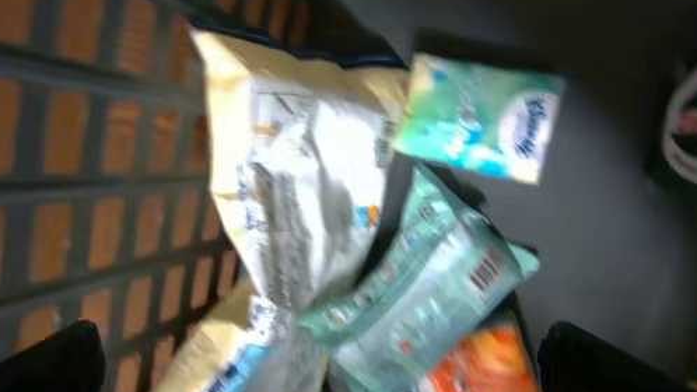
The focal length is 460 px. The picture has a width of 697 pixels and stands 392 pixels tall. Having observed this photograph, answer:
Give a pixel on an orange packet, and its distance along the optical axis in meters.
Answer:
(490, 371), 0.237 meters

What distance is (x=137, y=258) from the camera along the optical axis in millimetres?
180

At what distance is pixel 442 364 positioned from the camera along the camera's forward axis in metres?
0.239

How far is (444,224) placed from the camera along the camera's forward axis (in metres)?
0.241

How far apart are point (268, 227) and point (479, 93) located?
0.421 ft

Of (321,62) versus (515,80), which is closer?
(321,62)

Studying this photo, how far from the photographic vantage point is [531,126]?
228mm

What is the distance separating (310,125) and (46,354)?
12.7 cm

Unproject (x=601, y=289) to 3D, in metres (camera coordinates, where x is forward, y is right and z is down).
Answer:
(0.247, 0.132, 0.049)

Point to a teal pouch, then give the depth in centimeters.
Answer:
(427,286), 23.6 centimeters

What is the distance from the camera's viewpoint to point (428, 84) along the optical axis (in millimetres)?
238

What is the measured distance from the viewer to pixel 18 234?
5.03 inches

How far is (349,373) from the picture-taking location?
246 millimetres

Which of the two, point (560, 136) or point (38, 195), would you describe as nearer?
point (38, 195)

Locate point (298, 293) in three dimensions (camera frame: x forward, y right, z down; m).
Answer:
(0.200, -0.022, 0.043)

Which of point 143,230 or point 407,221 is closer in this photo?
point 143,230

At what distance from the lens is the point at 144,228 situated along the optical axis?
179 mm

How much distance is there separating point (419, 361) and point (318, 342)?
0.174ft

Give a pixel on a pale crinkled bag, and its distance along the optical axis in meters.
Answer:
[284,177], 0.181 meters

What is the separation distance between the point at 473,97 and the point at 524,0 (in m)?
0.062

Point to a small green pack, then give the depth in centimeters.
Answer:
(480, 119), 23.2 centimeters
